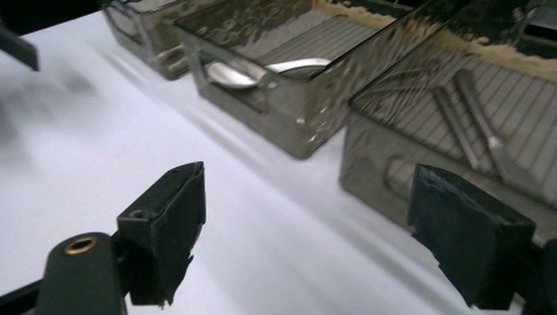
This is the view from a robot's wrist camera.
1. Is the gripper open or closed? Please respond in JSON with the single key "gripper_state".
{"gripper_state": "open"}
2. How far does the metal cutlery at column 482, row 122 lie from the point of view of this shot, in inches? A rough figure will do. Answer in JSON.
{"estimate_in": 10}
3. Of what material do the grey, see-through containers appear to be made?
Translucent plastic.
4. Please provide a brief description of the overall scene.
A gripper with dark, worn fingers is positioned over a smooth white surface. Beyond it stands a row of grey, see-through bins, at least two of which hold metal utensils.
